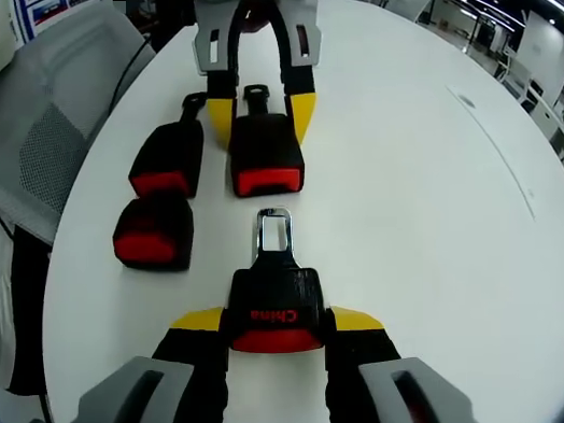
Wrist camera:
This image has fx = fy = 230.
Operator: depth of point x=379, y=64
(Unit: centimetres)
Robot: Maybe 32.9 centimetres.
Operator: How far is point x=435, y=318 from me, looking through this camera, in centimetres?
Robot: That's 12.6 centimetres.
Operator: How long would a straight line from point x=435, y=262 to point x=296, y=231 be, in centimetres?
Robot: 11.6 centimetres or so.
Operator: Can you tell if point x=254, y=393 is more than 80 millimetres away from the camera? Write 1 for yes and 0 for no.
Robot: 1
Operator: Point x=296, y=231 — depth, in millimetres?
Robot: About 157 millimetres.
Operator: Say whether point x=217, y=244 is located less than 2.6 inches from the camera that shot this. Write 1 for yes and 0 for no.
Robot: 0
